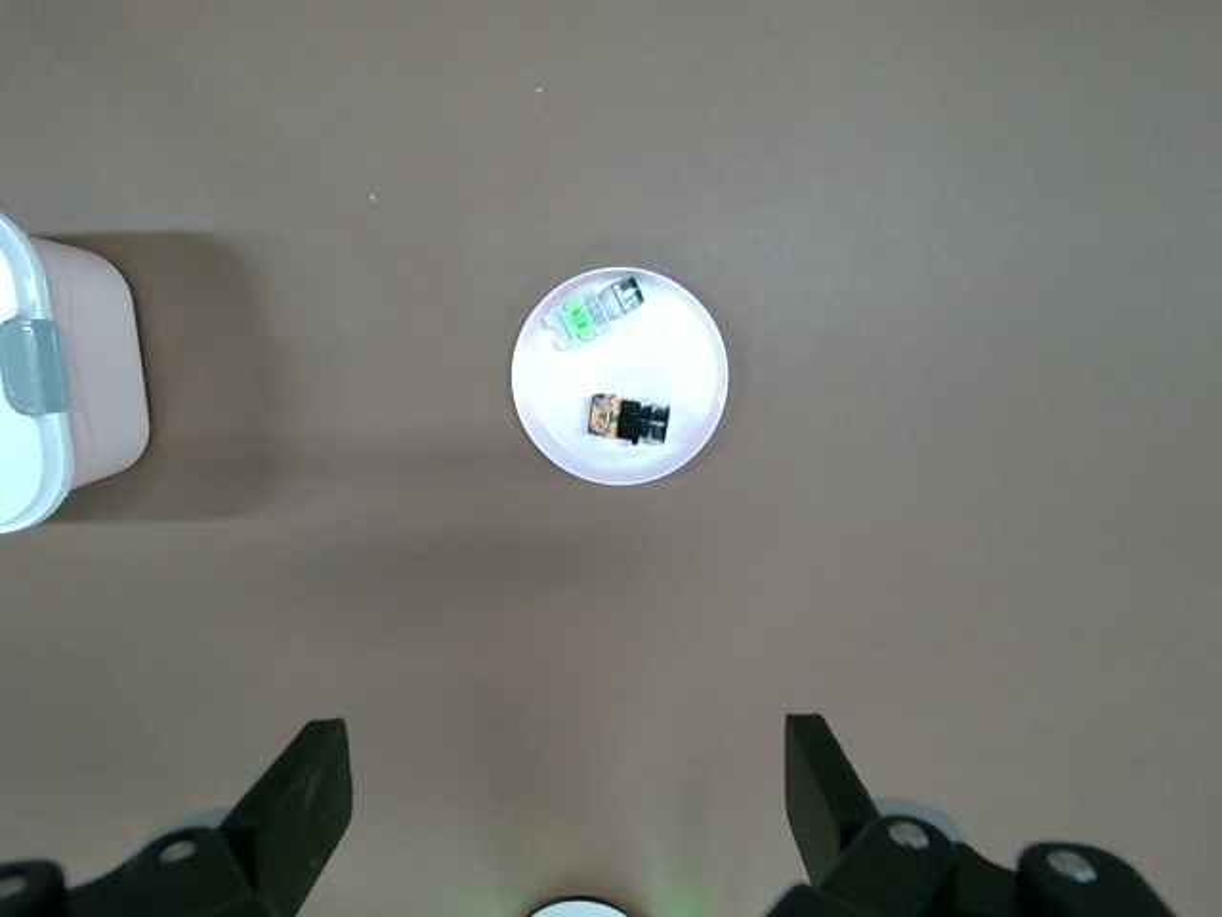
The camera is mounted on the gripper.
> From this photo, how wide is the plate at (659, 354) in inches? Number only.
7.3
> Depth estimate for the plate at (659, 354), please. In inches, please. Number only.
25.2
